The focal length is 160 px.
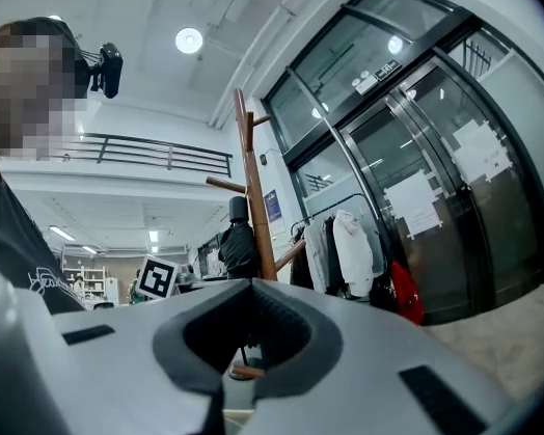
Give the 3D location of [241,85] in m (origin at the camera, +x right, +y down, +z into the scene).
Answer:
(-0.569, -2.725, 2.566)

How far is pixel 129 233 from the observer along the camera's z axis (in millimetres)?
3294

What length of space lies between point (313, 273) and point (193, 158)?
9.476 feet

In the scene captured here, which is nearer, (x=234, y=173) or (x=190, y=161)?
(x=190, y=161)

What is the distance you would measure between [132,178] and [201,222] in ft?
8.13

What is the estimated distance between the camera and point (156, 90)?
2394 mm

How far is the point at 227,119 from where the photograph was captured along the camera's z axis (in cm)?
337.5

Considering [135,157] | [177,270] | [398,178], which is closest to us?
[177,270]

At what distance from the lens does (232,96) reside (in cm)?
277.2

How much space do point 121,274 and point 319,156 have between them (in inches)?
261.14

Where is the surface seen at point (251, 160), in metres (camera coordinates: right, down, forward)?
(-0.046, -0.133, 0.348)

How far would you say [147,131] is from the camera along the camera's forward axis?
2.29 m

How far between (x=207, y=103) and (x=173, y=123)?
1120 millimetres

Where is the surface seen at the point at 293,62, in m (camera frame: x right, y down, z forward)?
(0.503, -2.932, 2.213)

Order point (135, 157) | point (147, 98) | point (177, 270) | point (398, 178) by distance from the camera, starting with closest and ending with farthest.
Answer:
point (177, 270)
point (398, 178)
point (135, 157)
point (147, 98)

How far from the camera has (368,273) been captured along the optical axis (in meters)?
1.35

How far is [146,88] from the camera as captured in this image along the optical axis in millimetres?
2236

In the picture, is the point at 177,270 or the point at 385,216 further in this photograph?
the point at 385,216

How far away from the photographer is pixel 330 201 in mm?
2008

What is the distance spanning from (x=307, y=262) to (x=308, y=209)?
922 mm

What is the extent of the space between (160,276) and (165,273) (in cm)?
1.0

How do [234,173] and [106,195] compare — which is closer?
[106,195]

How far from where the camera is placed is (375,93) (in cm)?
132.9
